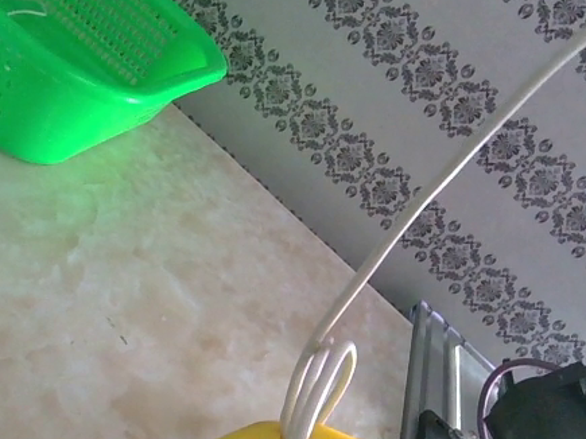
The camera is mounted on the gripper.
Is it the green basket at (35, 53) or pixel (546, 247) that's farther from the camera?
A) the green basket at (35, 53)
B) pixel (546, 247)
B
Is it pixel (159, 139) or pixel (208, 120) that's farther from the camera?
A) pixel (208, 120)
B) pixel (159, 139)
A
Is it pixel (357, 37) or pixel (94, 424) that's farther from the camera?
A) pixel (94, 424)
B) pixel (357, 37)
B
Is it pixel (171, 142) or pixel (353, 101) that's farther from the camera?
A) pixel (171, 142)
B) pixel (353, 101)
B
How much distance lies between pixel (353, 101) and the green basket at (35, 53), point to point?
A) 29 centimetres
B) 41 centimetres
B
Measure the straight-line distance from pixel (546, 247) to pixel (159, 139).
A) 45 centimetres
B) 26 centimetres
A
